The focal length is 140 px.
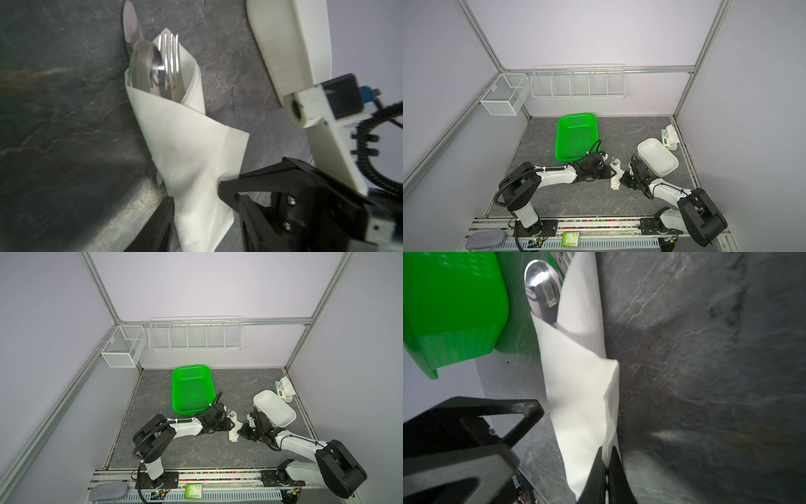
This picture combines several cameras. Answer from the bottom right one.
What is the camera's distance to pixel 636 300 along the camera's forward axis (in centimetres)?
7.9

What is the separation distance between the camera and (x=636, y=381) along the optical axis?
90 mm

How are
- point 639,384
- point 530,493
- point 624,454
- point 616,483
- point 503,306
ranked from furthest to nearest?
point 530,493 > point 503,306 > point 624,454 > point 639,384 > point 616,483

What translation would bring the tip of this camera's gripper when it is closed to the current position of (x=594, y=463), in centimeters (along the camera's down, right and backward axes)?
(-0.5, -0.6, 1.9)

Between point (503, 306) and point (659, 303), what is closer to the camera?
point (659, 303)

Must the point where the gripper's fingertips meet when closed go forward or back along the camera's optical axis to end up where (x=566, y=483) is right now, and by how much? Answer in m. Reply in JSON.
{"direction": "forward", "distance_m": 0.101}

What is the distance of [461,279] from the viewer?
0.148 meters

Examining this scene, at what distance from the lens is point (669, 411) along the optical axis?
79 millimetres

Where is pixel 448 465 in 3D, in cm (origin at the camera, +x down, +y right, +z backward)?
(4.2, -7.7, -6.8)

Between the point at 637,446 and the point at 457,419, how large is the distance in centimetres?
14.8

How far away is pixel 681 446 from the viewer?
79 millimetres

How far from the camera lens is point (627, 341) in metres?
0.088

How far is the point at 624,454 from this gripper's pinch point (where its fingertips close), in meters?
0.023

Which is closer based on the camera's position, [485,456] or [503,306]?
[485,456]

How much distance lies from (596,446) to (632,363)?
57 mm

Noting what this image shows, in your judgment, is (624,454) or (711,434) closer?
(711,434)

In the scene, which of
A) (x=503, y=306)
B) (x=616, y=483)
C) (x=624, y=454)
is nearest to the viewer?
(x=616, y=483)

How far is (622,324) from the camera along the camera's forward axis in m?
0.088

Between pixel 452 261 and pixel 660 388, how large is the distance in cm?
22.8

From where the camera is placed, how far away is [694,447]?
2.93 inches

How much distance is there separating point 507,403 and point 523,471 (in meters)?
0.333

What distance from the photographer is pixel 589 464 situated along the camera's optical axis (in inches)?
4.08

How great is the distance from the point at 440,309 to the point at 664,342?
21.2 centimetres

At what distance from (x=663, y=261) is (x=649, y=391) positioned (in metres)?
0.062

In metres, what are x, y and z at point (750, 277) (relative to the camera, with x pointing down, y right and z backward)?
(-0.032, 0.052, -0.050)

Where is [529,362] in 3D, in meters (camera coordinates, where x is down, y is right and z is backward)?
(-0.013, -0.107, -0.195)

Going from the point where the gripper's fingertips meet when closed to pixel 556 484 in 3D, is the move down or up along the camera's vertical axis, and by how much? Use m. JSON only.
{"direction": "down", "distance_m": 0.111}
